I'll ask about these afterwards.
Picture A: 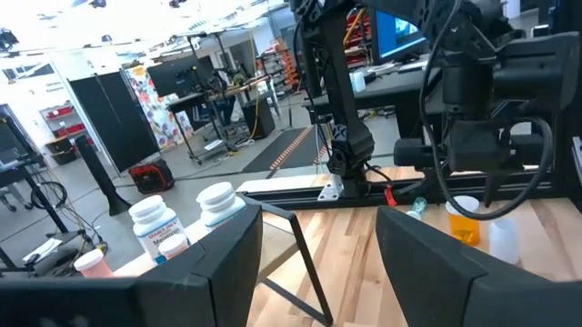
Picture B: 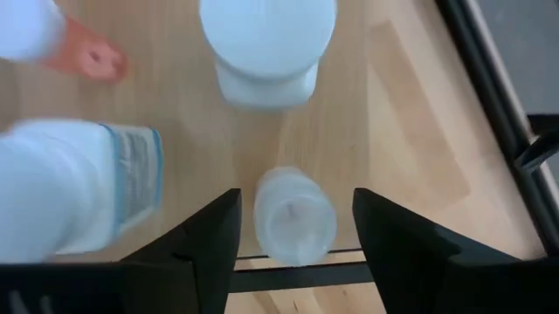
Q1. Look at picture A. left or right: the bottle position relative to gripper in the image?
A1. left

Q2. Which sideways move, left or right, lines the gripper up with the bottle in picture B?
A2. left

